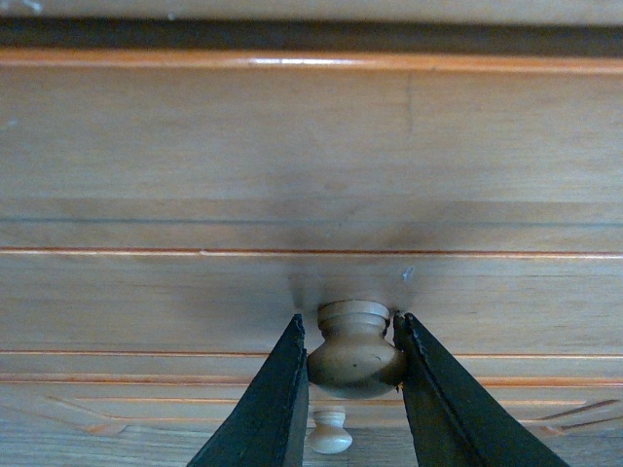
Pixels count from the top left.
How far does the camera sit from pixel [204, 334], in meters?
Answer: 0.109 m.
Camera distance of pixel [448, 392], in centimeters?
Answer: About 6.9 cm from the camera.
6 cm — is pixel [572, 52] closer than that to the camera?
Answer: Yes
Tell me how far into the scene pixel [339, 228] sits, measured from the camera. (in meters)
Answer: 0.065 m from the camera.
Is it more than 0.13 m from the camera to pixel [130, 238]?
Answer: No
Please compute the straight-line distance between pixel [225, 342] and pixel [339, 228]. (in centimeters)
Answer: approx 6.8 cm
